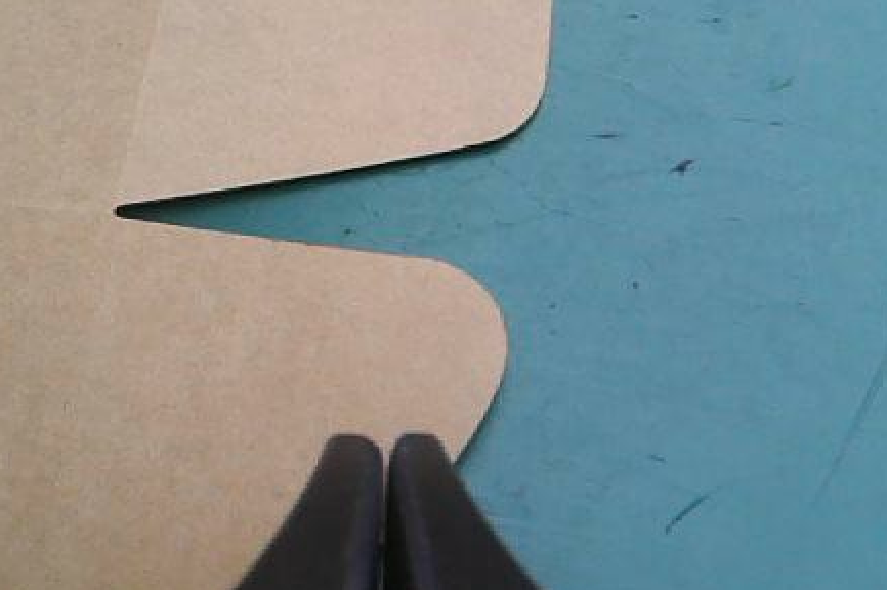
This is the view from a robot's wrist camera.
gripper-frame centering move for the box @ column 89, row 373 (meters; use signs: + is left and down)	[+0.065, +0.035]
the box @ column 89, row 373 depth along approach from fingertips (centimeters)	9.9
